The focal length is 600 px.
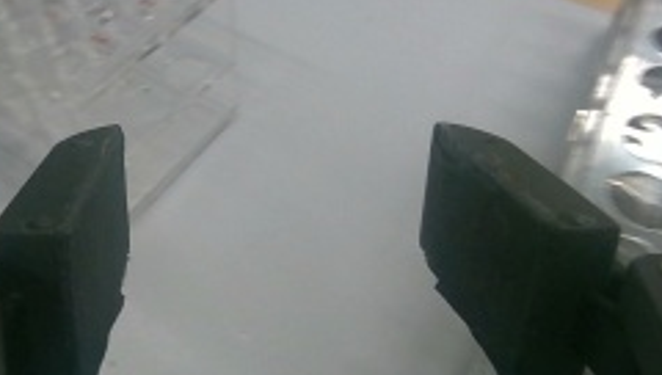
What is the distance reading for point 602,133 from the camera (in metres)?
0.179

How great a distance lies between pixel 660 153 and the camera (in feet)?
0.579

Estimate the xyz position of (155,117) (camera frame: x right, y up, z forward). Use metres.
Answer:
(-0.069, 0.028, 0.227)

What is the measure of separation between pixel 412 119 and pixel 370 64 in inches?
1.57

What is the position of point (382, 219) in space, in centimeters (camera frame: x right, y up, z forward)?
(1.9, -1.2, 24.3)

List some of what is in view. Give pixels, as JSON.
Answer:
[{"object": "clear rack", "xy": [67, 53]}]

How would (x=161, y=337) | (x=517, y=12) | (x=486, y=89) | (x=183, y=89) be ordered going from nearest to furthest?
1. (x=161, y=337)
2. (x=183, y=89)
3. (x=486, y=89)
4. (x=517, y=12)

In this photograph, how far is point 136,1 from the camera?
0.203 m

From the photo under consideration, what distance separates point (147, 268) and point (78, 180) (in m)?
0.146

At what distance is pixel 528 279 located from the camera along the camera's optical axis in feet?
0.273

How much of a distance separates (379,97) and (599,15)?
13.5 cm

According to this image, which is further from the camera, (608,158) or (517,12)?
(517,12)

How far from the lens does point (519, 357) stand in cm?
8.6

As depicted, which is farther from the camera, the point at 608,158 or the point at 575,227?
the point at 608,158

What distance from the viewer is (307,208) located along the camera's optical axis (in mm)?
243

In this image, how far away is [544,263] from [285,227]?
162mm

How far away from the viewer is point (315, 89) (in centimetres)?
28.5

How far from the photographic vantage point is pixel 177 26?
197 millimetres
